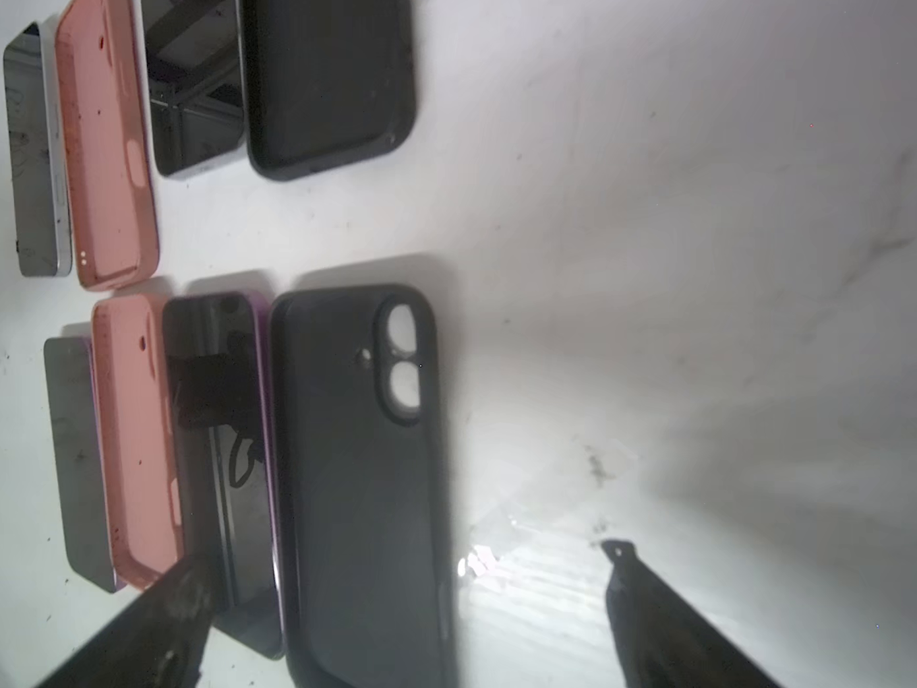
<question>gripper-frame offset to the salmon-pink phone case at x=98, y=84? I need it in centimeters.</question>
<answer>Left by 17.1cm, up by 8.7cm and forward by 22.3cm.</answer>
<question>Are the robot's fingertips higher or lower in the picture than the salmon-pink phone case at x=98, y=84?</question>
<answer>Lower.</answer>
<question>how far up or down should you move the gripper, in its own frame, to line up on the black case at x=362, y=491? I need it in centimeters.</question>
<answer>Down by 3.4cm.</answer>
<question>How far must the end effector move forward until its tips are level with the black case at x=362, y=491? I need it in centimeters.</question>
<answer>Approx. 5.5cm.</answer>
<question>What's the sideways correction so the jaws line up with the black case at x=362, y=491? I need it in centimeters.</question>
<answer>Left by 1.3cm.</answer>
